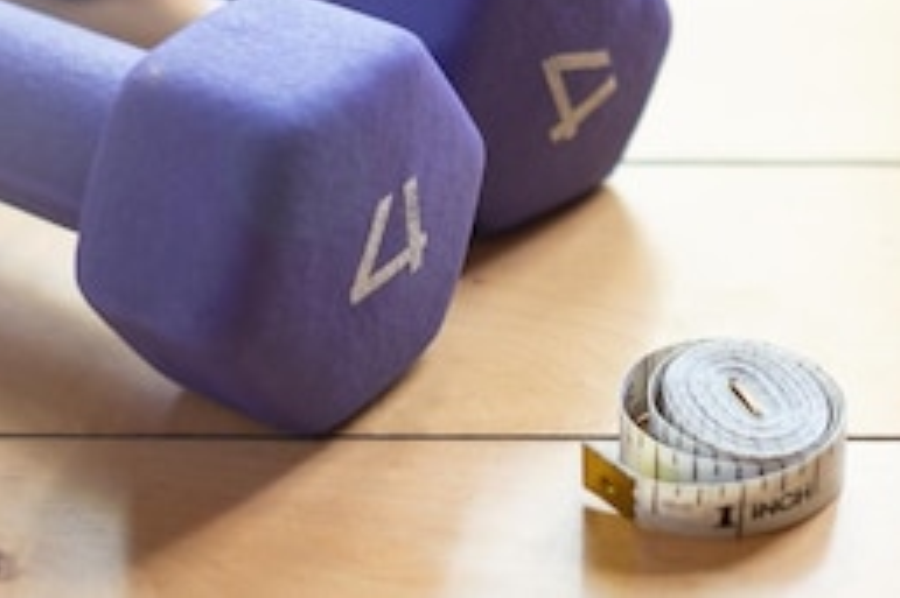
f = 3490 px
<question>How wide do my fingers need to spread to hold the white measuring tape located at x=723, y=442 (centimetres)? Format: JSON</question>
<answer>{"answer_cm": 4.5}</answer>
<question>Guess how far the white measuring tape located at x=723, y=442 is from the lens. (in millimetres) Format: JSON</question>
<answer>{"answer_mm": 610}</answer>
